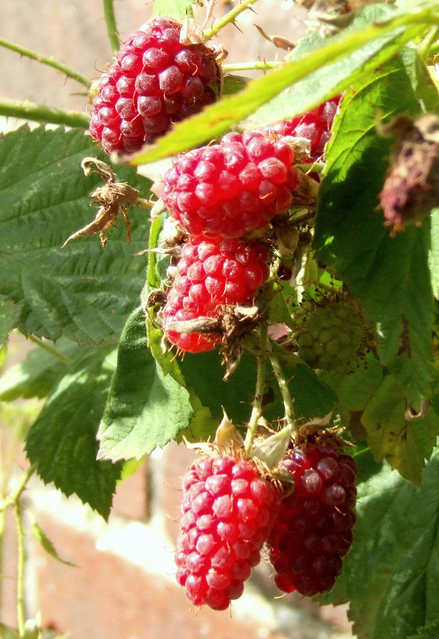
**What is the longest measurement of the berry cluster stem @ [258, 391], in inches?**
about 1.0 in

**Need the closer of the small leaf @ [141, 400] and the red loganberry @ [222, 528] to the camera.**
the red loganberry

**What's the minimum gripper opening that fits around the small leaf @ [141, 400], in inches?**
about 0.7 in

